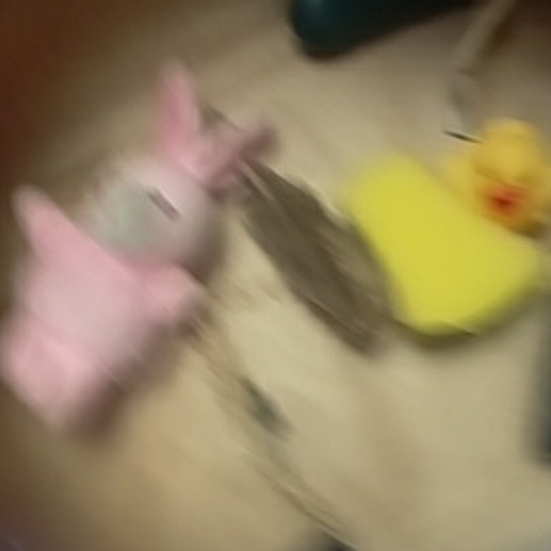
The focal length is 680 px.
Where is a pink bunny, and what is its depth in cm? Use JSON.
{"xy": [92, 309], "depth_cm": 18.3}
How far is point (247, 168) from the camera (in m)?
0.212
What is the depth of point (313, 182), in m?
0.216
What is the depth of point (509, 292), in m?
0.184
